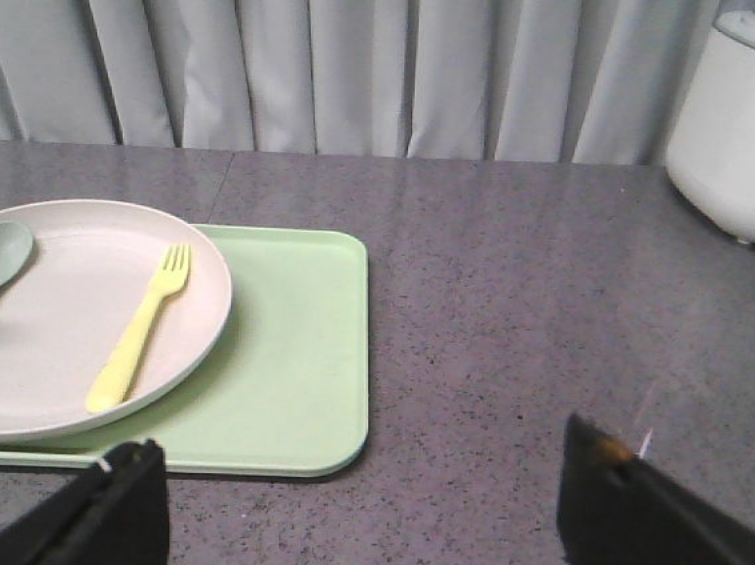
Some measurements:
approach-axis distance from the gripper tips to the fork near 108,389: 26.4 cm
L/R offset from the fingertips to the plate near 38,347: 21.2 cm left
side shift to align with the fork near 108,389: 15.2 cm left
